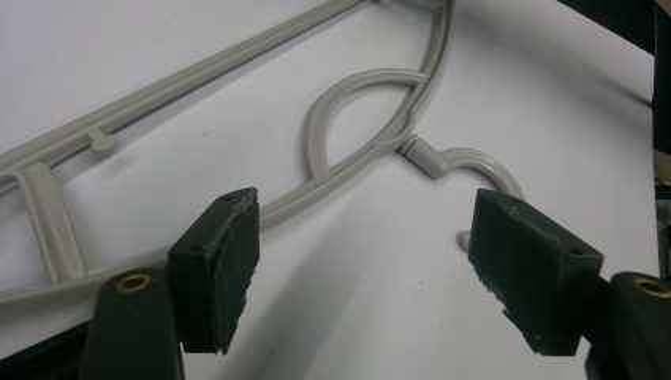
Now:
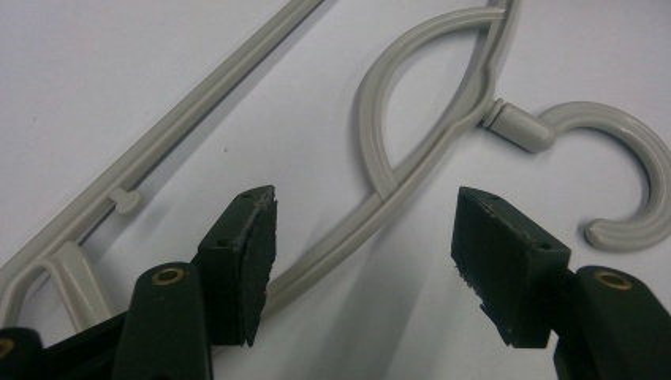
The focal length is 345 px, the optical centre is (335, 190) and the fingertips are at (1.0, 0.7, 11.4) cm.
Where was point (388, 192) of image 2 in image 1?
[322, 181]
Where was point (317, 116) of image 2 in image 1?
[276, 118]
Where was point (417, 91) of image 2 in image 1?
[356, 116]
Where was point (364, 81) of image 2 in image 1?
[316, 103]
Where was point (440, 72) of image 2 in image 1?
[377, 107]
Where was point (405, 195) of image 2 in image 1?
[335, 185]
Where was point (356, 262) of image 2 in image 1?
[287, 230]
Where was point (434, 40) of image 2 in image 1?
[376, 85]
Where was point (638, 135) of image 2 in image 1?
[504, 178]
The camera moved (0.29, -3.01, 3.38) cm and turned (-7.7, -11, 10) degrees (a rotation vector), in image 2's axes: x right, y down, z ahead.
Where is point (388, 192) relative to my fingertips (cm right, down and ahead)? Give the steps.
Same point in image 1: (322, 181)
Lens distortion: small
Without the rotation = (322, 181) rotated by (7.7, 11, -10) degrees = (383, 130)
Parallax in y = 130 - 192 = -62 px
Pixels from centre = 130 - 190 = -60 px
Depth = (focal length * move down - pixels from centre * move ahead) / parallax = (345 * (-3.01) - (-60) * 3.38) / (-62) = (-1038.45 - (-202.8)) / (-62) = -835.65 / (-62) = 13.5 cm
Right of the camera = (x - centre x) * depth / focal length = (388 - 335) * 13.5 / 345 = 2.1 cm
Down from the camera = (y - centre y) * depth / focal length = (192 - 190) * 13.5 / 345 = 0.1 cm
Offset = (right, down, depth) - fingertips = (2.1, 0.1, 13.5) - (1.0, 0.7, 11.4) = (1.1, -0.6, 2.1) cm
Is that point where the fingertips would close? no
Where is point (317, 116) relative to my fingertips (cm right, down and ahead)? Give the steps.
Same point in image 1: (276, 118)
Lens distortion: small
Without the rotation = (276, 118) rotated by (7.7, 11, -10) degrees = (326, 76)
Parallax in y = 76 - 116 = -40 px
Pixels from centre = 76 - 190 = -114 px
Depth = (focal length * move down - pixels from centre * move ahead) / parallax = (345 * (-3.01) - (-114) * 3.38) / (-40) = (-1038.45 - (-385.32)) / (-40) = -653.13 / (-40) = 16.3 cm
Right of the camera = (x - centre x) * depth / focal length = (317 - 335) * 16.3 / 345 = -0.9 cm
Down from the camera = (y - centre y) * depth / focal length = (116 - 190) * 16.3 / 345 = -3.5 cm
Offset = (right, down, depth) - fingertips = (-0.9, -3.5, 16.3) - (1.0, 0.7, 11.4) = (-1.9, -4.2, 4.9) cm
Is that point where the fingertips would close? no
